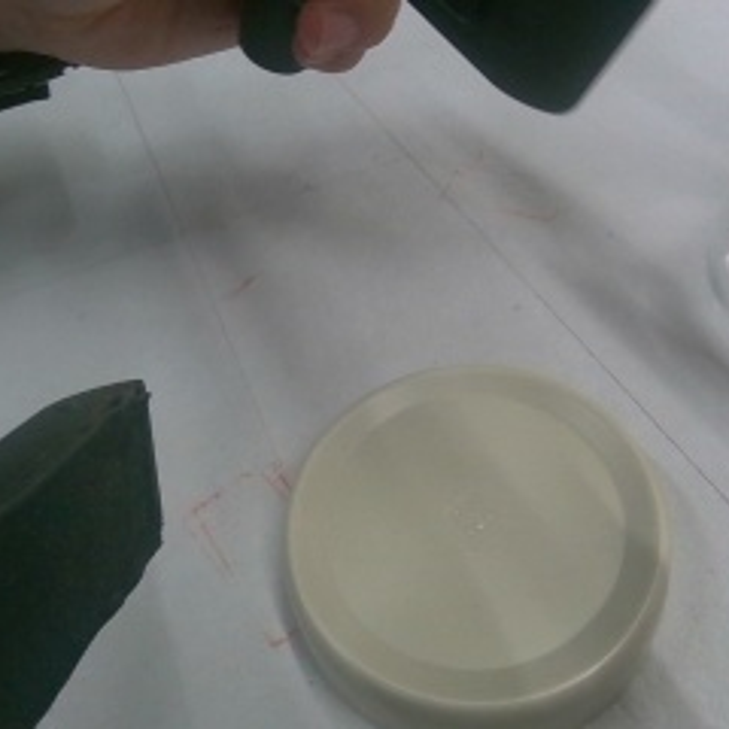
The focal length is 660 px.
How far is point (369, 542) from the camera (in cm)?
13.7
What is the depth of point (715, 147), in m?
0.253
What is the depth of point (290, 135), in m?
0.280
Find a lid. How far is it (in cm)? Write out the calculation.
Location: (478, 539)
Edge pixels: (287, 548), (669, 548)
Span in pixels = 669 − 287 = 382 px
Actual span ≈ 7.7 cm
Depth = focal length × actual span ÷ span in pixels = 660 × 7.7 ÷ 382 = 13.3 cm
